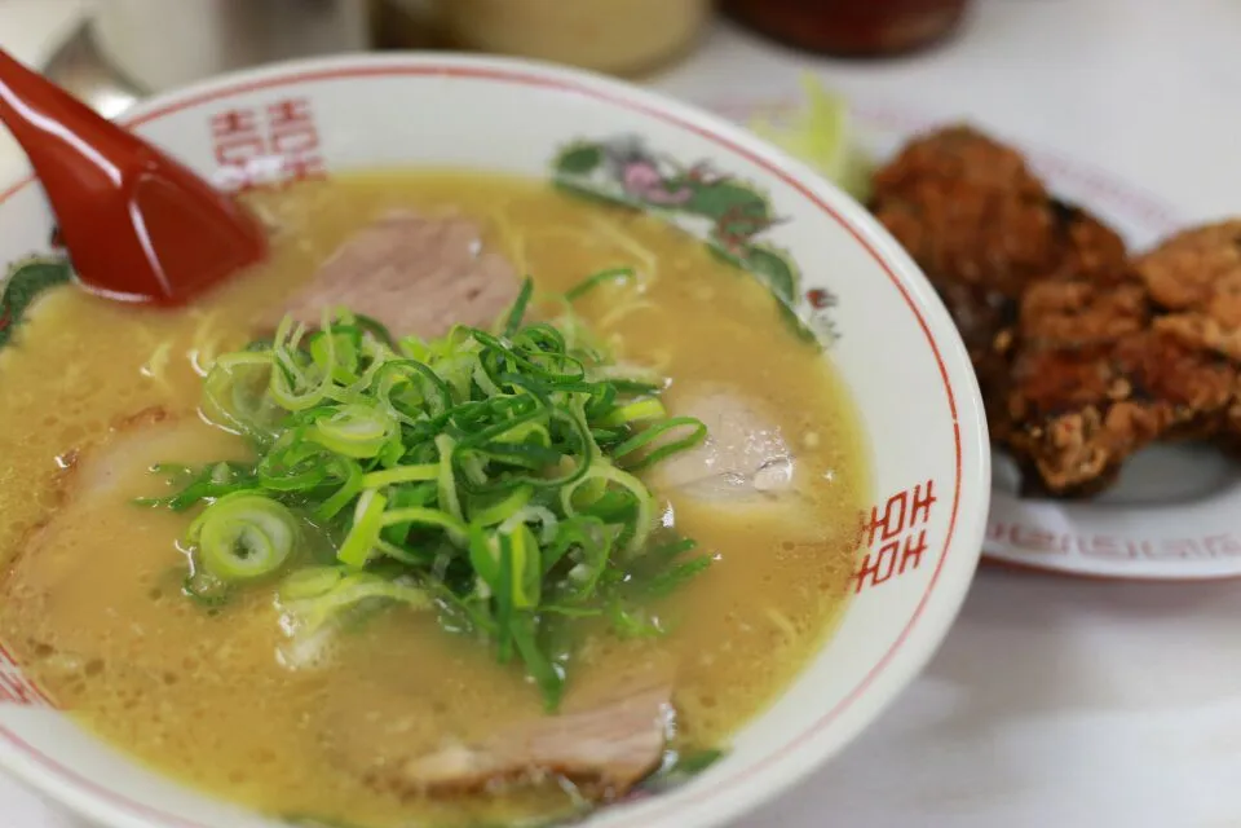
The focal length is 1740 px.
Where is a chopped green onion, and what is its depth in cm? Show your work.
Location: (243, 536)
Edge pixels: (191, 545), (296, 527)
Size in pixels = sqrt((296 - 191)^2 + (545 - 527)^2) = 107 px
True size ≈ 2.0 cm
Distance from the camera = focal length * true size / size in pixels = 1740 * 2.0 / 107 = 32.5 cm
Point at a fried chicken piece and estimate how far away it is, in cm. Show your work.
Location: (986, 241)
Edge pixels: (932, 132), (1010, 430)
Size in pixels = sqrt((1010 - 932)^2 + (430 - 132)^2) = 308 px
True size ≈ 7.5 cm
Distance from the camera = focal length * true size / size in pixels = 1740 * 7.5 / 308 = 42.4 cm
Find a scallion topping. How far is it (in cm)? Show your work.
Location: (444, 478)
Edge pixels: (164, 470), (707, 559)
Size in pixels = sqrt((707 - 164)^2 + (559 - 470)^2) = 550 px
True size ≈ 10.3 cm
Distance from the camera = focal length * true size / size in pixels = 1740 * 10.3 / 550 = 32.6 cm
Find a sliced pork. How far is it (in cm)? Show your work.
Location: (513, 751)
Edge pixels: (332, 751), (668, 732)
Size in pixels = sqrt((668 - 332)^2 + (751 - 732)^2) = 337 px
True size ≈ 5.8 cm
Distance from the camera = focal length * true size / size in pixels = 1740 * 5.8 / 337 = 29.9 cm
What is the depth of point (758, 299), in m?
0.39
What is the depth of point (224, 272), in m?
0.40
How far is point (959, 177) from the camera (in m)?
0.43
